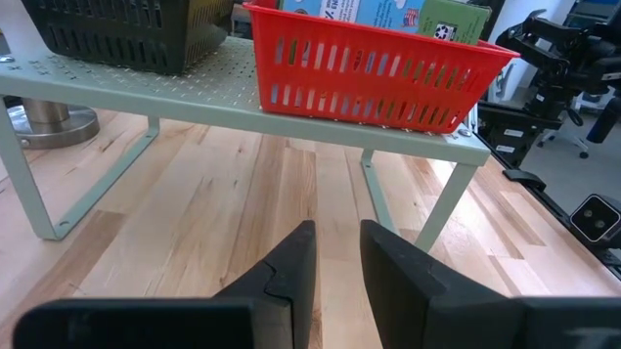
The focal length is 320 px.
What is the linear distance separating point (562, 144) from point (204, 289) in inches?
168.50

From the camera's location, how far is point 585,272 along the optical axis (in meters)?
0.331

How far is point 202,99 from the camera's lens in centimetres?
19.5

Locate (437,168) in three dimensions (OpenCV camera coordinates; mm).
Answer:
(191, -9, 476)

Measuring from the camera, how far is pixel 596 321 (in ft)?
0.116

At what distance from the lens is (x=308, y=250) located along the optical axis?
8.0 cm

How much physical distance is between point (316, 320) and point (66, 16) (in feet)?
0.864

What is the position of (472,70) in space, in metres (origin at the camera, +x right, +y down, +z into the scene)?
(0.092, -0.059, 0.179)

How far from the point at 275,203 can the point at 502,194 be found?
327mm

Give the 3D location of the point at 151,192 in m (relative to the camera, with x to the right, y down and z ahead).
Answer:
(-0.162, 0.018, 0.322)

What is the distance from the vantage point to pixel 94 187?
1.024 feet

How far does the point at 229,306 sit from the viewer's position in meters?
0.035

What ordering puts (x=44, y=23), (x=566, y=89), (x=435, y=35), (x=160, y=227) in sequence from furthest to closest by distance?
(x=566, y=89) > (x=160, y=227) > (x=44, y=23) > (x=435, y=35)

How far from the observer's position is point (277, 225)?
0.312m

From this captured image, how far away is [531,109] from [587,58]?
15.2 cm

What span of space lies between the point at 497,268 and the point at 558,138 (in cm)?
403.9

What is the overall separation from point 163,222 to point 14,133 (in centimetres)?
12.6

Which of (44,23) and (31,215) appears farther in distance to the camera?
(31,215)

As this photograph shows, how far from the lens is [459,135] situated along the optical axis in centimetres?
21.7

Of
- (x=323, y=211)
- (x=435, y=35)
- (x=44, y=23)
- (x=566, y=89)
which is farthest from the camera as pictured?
(x=566, y=89)

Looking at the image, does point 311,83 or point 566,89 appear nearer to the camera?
point 311,83

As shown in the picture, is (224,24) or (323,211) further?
(323,211)

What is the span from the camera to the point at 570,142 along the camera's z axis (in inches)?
131.01
